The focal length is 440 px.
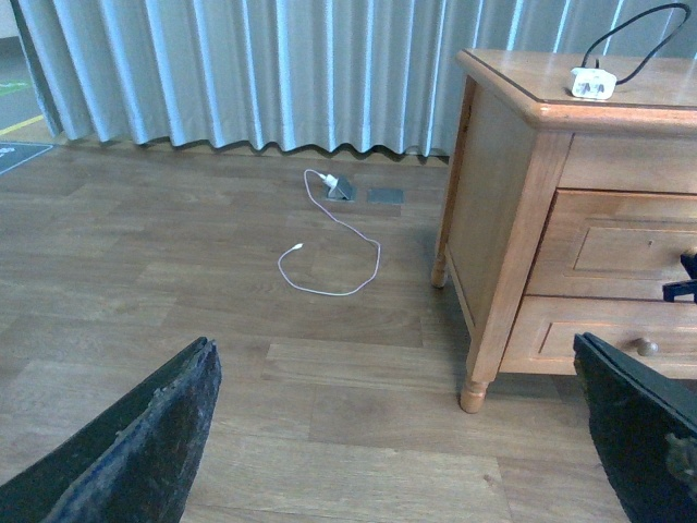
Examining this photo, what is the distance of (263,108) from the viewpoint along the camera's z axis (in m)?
1.663

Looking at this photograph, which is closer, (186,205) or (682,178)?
(682,178)

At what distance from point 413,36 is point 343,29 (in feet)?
0.801

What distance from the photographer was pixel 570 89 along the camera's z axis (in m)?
0.474

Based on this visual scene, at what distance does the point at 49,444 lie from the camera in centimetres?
66.7

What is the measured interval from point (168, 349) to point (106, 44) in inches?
51.28

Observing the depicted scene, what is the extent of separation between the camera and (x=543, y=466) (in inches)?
25.73

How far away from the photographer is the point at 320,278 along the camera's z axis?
3.463 ft

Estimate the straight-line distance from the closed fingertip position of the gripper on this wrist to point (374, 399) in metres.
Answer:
0.689

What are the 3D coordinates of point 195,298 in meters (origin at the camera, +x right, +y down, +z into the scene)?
(-0.344, 0.068, 0.980)

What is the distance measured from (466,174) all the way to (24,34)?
170.5 centimetres

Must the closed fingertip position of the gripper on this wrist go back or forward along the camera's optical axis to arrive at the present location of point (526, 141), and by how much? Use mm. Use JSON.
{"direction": "forward", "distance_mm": 378}

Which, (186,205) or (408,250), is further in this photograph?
(186,205)

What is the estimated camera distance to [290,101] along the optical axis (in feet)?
5.375

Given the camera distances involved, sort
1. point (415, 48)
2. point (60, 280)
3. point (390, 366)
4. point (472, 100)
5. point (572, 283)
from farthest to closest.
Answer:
point (415, 48) → point (60, 280) → point (390, 366) → point (472, 100) → point (572, 283)

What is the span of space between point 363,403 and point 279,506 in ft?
0.713

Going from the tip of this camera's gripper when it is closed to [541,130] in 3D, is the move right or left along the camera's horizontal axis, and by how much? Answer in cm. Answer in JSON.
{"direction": "right", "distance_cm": 18.8}

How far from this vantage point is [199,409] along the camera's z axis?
0.092 m

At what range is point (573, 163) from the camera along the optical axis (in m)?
0.468

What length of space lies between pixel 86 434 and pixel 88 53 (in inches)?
76.00

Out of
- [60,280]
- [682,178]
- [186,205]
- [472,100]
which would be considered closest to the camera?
[682,178]

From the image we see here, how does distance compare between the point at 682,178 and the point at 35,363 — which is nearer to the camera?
the point at 682,178

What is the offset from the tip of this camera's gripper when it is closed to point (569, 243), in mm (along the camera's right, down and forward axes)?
(259, -51, 423)

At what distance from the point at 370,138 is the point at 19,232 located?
47.65 inches

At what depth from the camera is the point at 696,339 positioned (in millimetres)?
603

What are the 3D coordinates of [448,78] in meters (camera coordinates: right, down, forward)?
(0.364, -0.687, 1.573)

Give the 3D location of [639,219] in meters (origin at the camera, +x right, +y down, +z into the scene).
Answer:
(0.342, -0.057, 0.506)
